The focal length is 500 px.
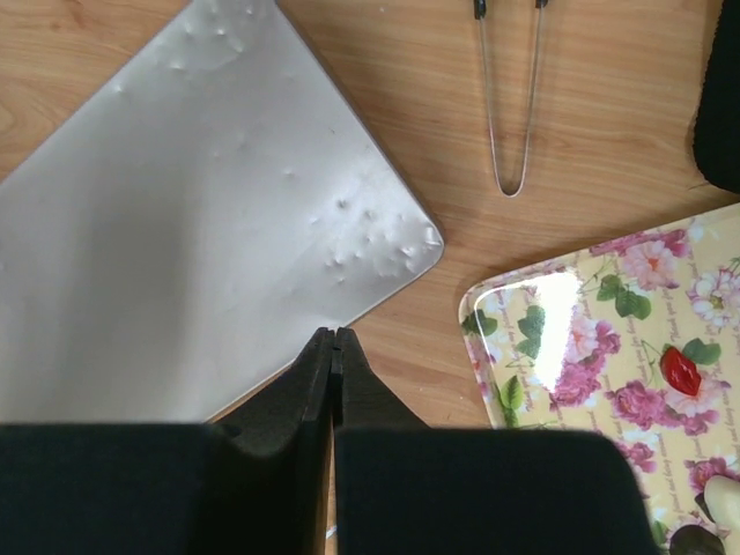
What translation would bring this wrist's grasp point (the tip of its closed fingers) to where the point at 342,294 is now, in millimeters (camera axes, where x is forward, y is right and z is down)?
(134, -5, -9)

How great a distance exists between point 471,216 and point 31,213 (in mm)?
285

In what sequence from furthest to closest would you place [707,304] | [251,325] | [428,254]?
[707,304] → [251,325] → [428,254]

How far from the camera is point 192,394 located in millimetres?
310

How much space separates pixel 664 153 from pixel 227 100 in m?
0.265

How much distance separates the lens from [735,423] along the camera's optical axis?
12.92 inches

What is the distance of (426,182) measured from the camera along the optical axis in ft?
1.100

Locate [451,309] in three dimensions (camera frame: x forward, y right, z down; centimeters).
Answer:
(34.9, 5.7, 2.2)

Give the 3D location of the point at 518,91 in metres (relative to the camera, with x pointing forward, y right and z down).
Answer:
(0.316, 0.094, -0.118)

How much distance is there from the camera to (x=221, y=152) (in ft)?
0.928

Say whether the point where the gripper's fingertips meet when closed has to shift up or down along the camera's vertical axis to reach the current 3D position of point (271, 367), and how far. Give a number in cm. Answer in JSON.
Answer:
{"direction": "down", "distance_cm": 3.5}

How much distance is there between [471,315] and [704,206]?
0.519 ft

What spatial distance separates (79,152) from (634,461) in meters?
0.415

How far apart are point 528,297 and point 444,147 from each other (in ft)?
0.377

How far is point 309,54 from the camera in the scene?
0.868 ft

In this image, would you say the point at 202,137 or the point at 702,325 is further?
the point at 702,325

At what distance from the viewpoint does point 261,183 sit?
28.1 cm

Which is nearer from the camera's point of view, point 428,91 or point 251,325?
point 251,325

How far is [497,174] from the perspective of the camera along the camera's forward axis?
327 mm

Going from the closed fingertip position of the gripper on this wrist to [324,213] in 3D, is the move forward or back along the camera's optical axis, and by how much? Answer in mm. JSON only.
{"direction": "forward", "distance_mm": 128}

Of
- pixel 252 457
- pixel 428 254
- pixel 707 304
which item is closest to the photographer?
pixel 252 457

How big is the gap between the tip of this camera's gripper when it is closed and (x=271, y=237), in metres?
0.150

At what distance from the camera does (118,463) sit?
1.24 inches

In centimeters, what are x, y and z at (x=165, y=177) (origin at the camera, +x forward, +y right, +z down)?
(29.1, -12.1, -6.0)

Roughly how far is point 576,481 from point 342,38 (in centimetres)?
34.2

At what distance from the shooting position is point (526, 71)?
0.313 metres
